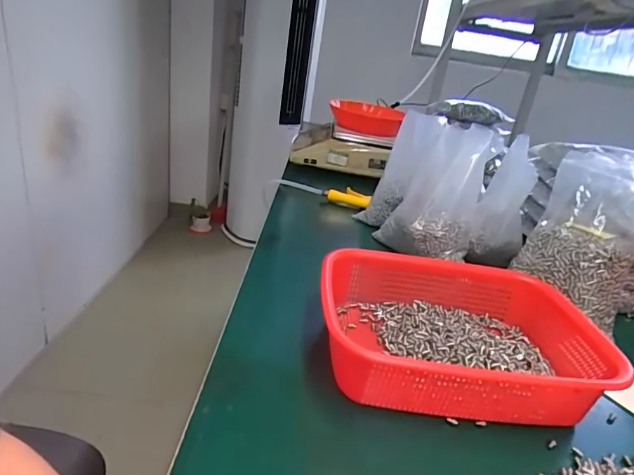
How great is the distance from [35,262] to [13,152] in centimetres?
35.7

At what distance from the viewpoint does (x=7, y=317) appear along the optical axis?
1421 millimetres

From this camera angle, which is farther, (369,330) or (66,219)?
(66,219)

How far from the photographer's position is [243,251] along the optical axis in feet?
8.055

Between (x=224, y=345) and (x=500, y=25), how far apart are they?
4.814ft

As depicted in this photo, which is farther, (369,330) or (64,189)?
(64,189)

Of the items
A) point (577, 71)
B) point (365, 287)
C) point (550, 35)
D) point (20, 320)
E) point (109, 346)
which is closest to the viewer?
point (365, 287)

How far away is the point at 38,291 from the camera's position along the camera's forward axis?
4.723 feet

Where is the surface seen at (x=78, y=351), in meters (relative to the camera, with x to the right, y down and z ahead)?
(-0.838, 0.403, 1.534)

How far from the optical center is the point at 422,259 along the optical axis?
1.796ft

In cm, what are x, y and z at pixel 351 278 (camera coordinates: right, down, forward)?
(4.3, 5.2, 54.3)

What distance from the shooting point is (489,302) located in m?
0.556

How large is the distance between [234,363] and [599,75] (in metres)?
2.737

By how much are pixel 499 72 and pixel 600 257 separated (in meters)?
1.241

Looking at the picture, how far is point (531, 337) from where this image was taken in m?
0.544

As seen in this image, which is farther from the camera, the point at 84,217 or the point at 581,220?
the point at 84,217

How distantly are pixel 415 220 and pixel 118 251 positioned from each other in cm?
113.2

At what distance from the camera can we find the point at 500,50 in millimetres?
1512

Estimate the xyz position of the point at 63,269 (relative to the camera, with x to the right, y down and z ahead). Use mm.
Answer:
(-840, 107, 1443)

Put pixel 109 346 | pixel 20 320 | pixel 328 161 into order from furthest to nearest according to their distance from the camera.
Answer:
pixel 109 346, pixel 20 320, pixel 328 161

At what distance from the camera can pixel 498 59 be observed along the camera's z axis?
5.010 feet

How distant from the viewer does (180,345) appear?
1.715 meters

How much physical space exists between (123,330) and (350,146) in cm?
119.3
